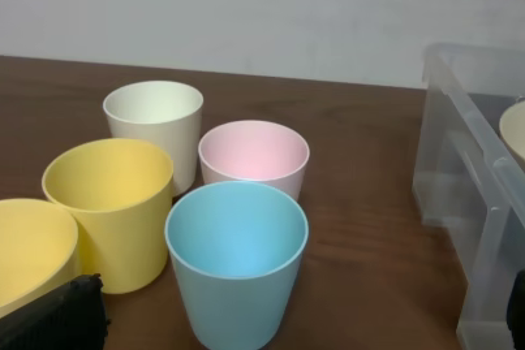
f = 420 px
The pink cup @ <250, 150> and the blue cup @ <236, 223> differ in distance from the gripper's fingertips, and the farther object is the pink cup.
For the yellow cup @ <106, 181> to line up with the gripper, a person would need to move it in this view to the right.
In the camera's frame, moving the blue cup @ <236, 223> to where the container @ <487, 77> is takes 8.1 inches right, 4.3 inches up and 3.9 inches forward.
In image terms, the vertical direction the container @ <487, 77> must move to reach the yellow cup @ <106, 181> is down.
